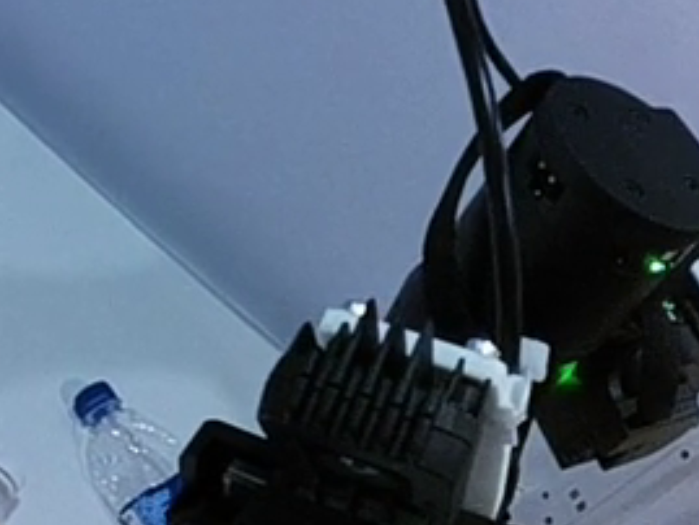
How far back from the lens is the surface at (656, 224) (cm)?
Somewhere near 23.0 cm.
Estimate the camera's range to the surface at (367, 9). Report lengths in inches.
That's 27.6 in.
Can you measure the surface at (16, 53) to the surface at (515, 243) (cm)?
Roughly 70.9 cm in a straight line.
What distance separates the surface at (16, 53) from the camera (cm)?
Roughly 80.5 cm from the viewpoint.
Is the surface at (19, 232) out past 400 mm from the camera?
Yes
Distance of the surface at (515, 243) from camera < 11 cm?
No
